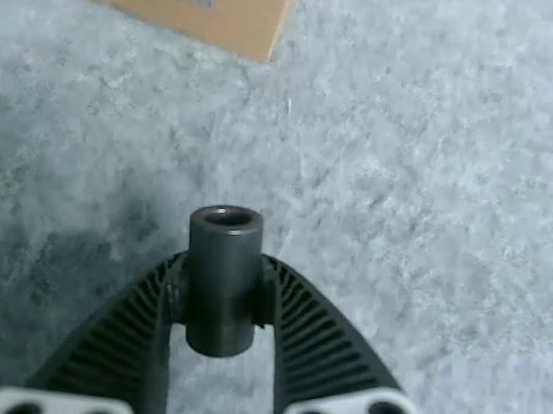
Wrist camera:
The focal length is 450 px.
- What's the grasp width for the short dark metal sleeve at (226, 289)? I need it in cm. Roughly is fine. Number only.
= 2
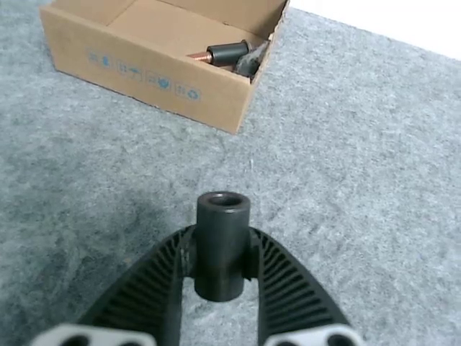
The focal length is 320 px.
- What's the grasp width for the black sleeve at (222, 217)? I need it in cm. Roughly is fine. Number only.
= 2
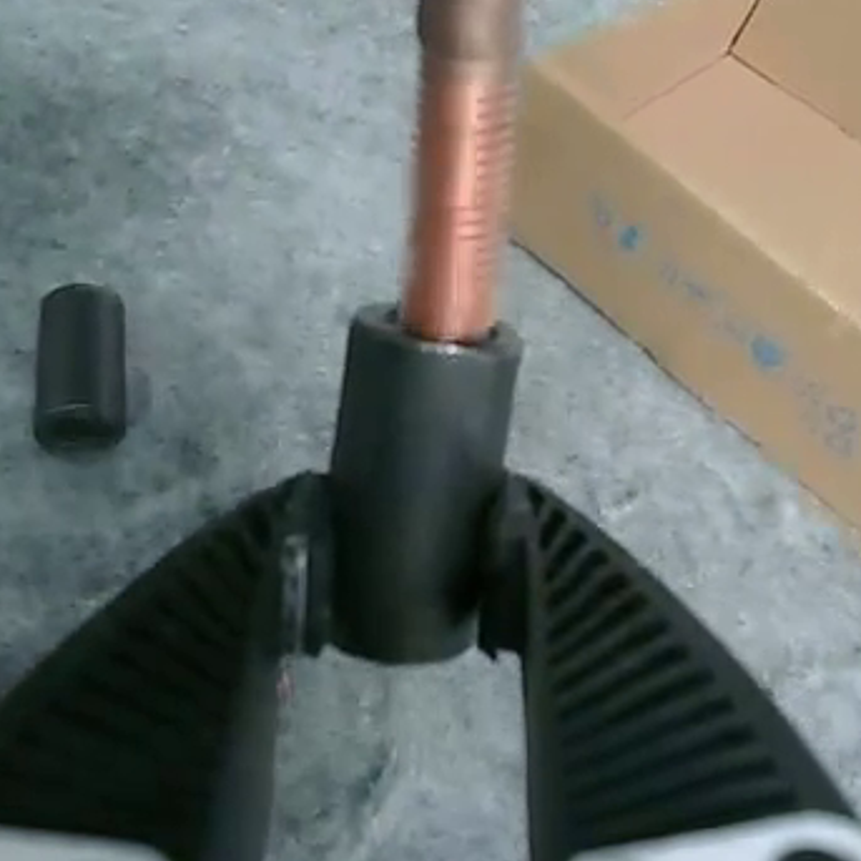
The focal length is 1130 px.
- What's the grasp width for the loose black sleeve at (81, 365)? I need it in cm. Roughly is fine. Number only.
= 2
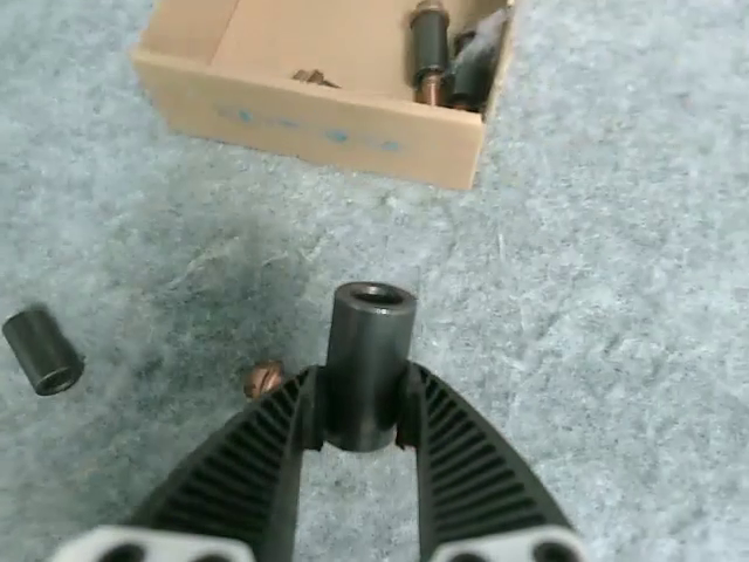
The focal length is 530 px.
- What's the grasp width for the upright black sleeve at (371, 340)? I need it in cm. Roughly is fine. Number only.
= 2
